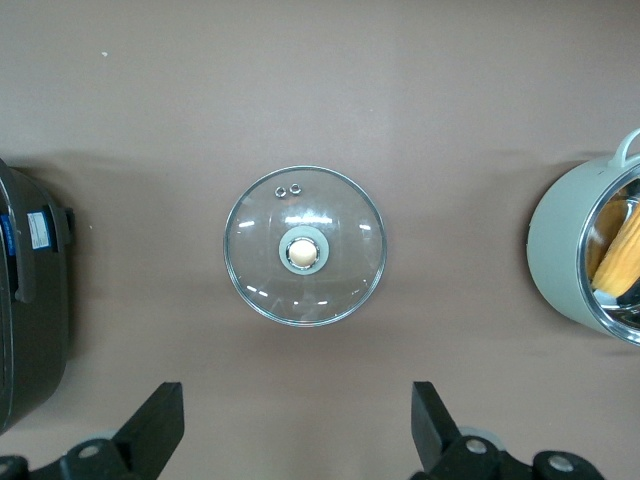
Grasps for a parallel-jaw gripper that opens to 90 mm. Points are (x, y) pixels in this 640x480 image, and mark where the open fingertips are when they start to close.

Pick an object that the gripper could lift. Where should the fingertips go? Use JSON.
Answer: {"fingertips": [[300, 222], [307, 280]]}

